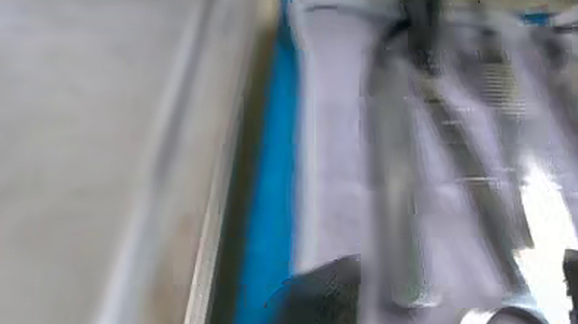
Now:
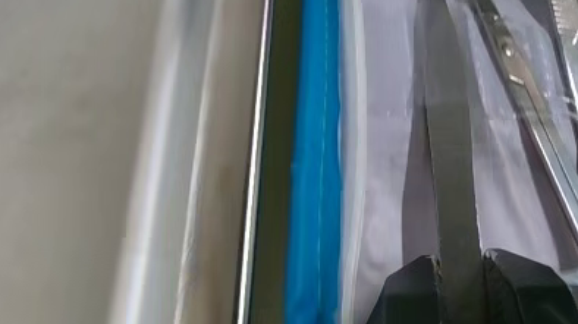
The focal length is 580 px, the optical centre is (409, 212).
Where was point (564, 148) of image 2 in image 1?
[508, 199]
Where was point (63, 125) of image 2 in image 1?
[50, 210]
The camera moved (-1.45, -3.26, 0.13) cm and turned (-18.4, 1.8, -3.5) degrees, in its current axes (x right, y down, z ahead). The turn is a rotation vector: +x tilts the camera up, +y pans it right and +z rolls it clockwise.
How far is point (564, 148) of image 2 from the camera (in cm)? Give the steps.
In image 1: (508, 199)
Lens distortion: small
With the camera's turn undone = (508, 199) rotated by (18.4, -1.8, 3.5) degrees = (501, 11)
Shift in y = 11 - 148 = -137 px
Pixels from centre = 11 - 212 = -201 px
Depth = (focal length * move down - pixels from centre * move ahead) / shift = (580 * (-3.26) - (-201) * 0.13) / (-137) = (-1890.8 - (-26.13)) / (-137) = -1864.67 / (-137) = 13.6 cm
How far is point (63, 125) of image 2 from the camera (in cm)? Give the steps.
In image 1: (50, 210)
Lens distortion: small
With the camera's turn undone = (50, 210) rotated by (18.4, -1.8, 3.5) degrees = (7, -10)
Shift in y = -10 - 125 = -135 px
Pixels from centre = -10 - 212 = -222 px
Depth = (focal length * move down - pixels from centre * move ahead) / shift = (580 * (-3.26) - (-222) * 0.13) / (-135) = (-1890.8 - (-28.86)) / (-135) = -1861.94 / (-135) = 13.8 cm
